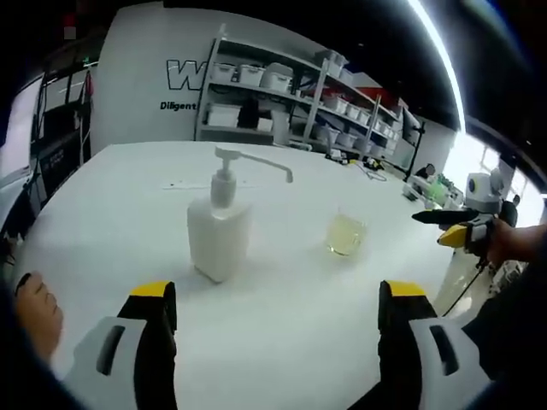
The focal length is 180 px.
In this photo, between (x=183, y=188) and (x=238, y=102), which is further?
(x=238, y=102)

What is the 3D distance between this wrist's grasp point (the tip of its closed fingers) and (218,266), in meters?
0.136

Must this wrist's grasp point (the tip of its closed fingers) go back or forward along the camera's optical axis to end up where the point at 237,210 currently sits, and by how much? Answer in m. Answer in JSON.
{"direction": "forward", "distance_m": 0.093}

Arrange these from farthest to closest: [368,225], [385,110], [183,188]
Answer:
1. [385,110]
2. [368,225]
3. [183,188]

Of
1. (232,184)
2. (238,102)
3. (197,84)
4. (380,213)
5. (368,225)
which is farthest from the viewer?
(238,102)

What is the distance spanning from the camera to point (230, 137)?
2518 mm

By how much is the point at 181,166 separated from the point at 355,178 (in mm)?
901

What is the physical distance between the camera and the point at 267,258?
1.055 feet

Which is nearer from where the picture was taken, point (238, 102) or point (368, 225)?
point (368, 225)

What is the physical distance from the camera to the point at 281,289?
26.9 cm

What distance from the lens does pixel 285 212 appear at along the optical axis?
1.571 feet

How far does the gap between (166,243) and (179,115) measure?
2.572 m

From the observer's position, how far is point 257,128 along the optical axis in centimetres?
246.1

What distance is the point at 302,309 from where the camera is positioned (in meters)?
0.241

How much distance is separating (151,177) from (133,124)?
2278 millimetres

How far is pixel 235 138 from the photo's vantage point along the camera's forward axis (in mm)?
2569

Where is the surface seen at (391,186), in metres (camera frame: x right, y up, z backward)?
(0.809, 0.130, -1.093)

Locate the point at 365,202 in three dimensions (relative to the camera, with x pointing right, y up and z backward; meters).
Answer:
(0.366, 0.013, -0.692)

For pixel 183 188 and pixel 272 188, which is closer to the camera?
pixel 183 188

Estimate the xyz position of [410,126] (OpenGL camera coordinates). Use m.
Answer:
(1.489, 0.872, -1.477)

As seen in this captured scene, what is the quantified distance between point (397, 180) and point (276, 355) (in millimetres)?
1695

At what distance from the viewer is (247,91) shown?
2358 millimetres

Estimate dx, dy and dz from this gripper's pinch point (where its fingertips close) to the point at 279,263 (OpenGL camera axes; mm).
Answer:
(8, -55, -193)

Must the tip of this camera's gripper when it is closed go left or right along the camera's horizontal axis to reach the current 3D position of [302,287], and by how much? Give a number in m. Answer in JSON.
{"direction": "right", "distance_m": 0.046}

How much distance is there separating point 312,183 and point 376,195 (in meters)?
0.371

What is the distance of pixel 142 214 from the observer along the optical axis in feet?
1.073

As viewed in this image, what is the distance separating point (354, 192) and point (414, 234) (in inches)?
12.88
